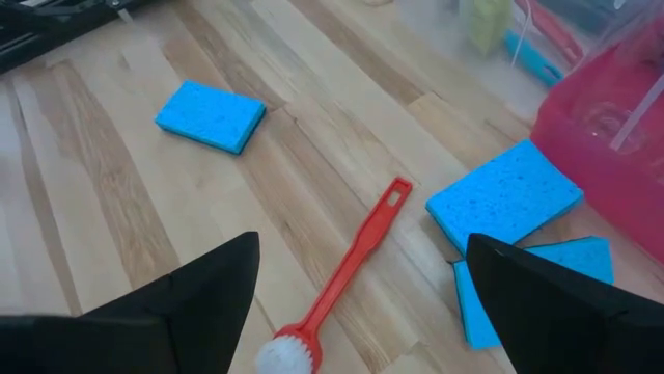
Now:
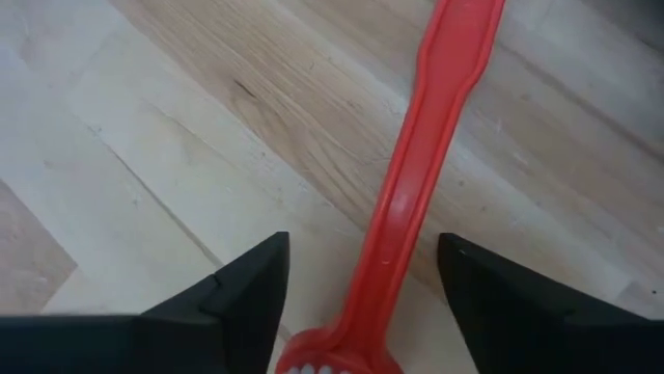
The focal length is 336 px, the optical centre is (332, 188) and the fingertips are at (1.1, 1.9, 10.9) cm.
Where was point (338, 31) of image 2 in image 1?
[329, 213]
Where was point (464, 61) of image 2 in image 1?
[368, 241]
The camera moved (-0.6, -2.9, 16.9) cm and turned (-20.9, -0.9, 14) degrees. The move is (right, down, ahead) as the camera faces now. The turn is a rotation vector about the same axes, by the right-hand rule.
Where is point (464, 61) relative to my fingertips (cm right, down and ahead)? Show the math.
Same point in image 1: (368, 241)
Lens distortion: small
Without the rotation = (368, 241) rotated by (20.9, 0.9, -14) degrees = (371, 107)
Disparity in x = 371 - 464 = -93 px
Pixels from centre = 371 - 332 = 39 px
Depth = (focal length * move right - pixels from centre * move ahead) / disparity = (336 * (-0.6) - 39 * 16.9) / (-93) = (-201.6 - 659.1) / (-93) = -860.7 / (-93) = 9.3 cm
Right of the camera = (x - centre x) * depth / focal length = (464 - 332) * 9.3 / 336 = 3.7 cm
Down from the camera = (y - centre y) * depth / focal length = (61 - 188) * 9.3 / 336 = -3.5 cm
From the fingertips = (right, down, depth) - fingertips = (3.7, -3.5, 9.3) - (1.1, 1.9, 10.9) = (2.6, -5.4, -1.6) cm
Would closing now pinch that exact spot? no
